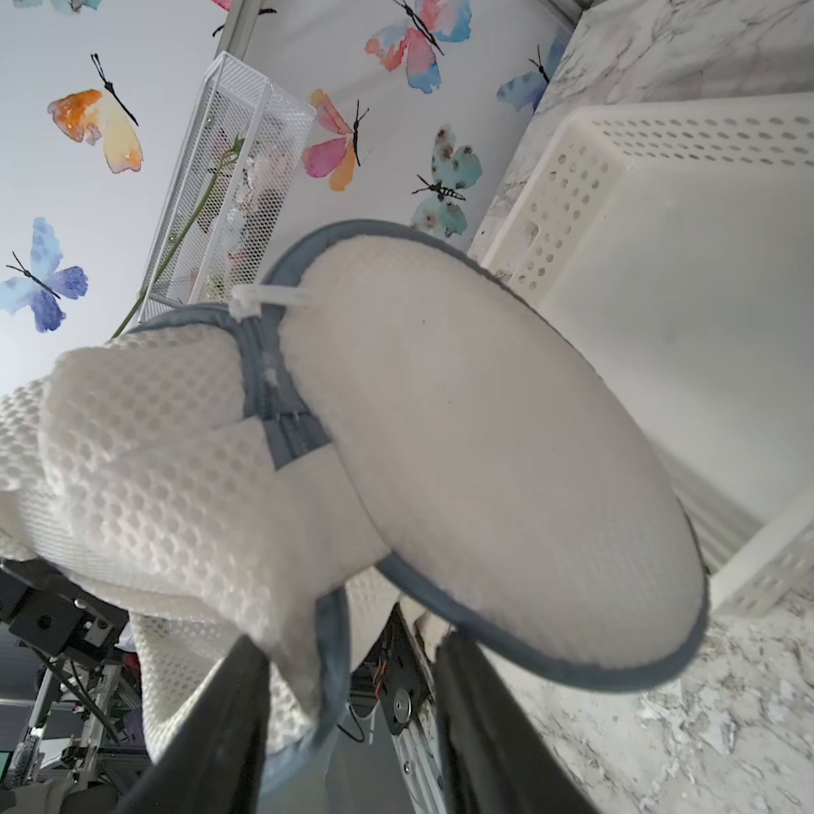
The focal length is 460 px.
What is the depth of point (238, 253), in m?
0.506
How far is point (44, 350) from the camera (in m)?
0.654
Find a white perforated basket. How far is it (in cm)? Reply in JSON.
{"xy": [747, 247], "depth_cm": 32.7}
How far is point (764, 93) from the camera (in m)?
0.353
